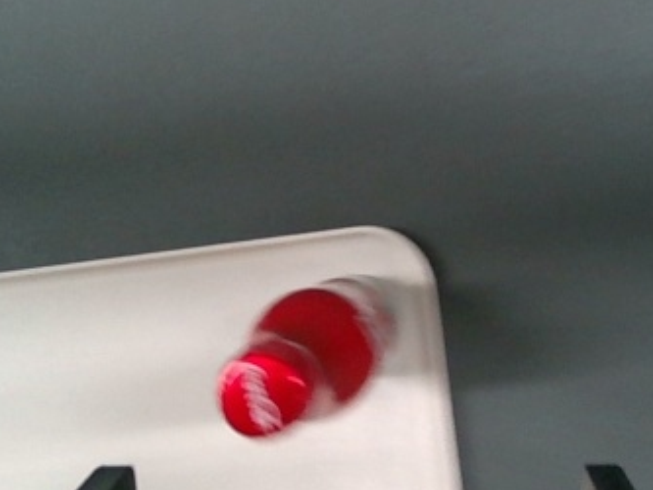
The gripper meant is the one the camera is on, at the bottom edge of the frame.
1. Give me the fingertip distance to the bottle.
Roughly 5.0 in
